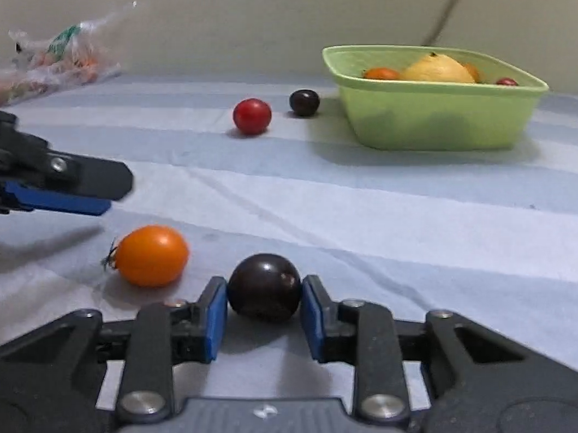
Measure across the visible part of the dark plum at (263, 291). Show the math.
True size ≈ 2.2 cm
Endpoints: (258, 319), (272, 254)
Size in pixels = sqrt((272 - 258)^2 + (319 - 254)^2) = 66 px
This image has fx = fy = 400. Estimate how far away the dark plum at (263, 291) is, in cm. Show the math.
Distance from the camera = focal length * true size / size in pixels = 400 * 2.2 / 66 = 13.3 cm
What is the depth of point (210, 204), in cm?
22.0
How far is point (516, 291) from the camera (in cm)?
13.8
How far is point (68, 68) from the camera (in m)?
0.560
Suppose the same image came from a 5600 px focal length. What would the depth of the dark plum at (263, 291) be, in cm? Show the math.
Distance from the camera = focal length * true size / size in pixels = 5600 * 2.2 / 66 = 186.7 cm
